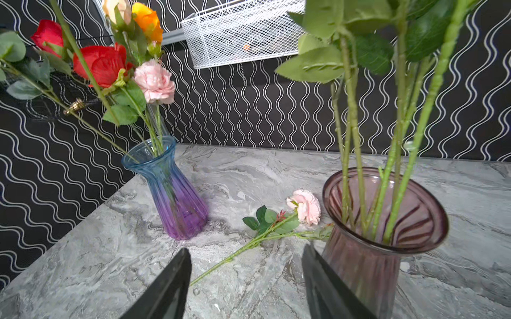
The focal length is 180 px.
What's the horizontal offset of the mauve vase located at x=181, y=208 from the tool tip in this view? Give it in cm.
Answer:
Left: 13.5 centimetres.
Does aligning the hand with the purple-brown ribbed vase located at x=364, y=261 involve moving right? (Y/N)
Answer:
Y.
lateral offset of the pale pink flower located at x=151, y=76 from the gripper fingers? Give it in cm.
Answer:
Left: 15.4 centimetres.
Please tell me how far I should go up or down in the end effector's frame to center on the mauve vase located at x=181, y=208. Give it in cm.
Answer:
Down: 18.4 centimetres.
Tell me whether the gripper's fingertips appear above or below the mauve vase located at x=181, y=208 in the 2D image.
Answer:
Below.
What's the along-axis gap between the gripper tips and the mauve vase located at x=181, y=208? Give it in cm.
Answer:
Approximately 23.6 centimetres.
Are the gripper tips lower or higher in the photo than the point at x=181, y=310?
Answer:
Higher.
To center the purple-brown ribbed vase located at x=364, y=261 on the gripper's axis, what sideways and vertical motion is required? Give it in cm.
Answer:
Right: 12.2 centimetres, down: 8.4 centimetres.
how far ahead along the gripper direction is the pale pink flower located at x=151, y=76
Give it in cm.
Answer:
Approximately 26.2 centimetres.
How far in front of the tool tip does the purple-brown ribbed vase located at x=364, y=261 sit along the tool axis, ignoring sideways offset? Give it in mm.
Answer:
Approximately 52 millimetres.
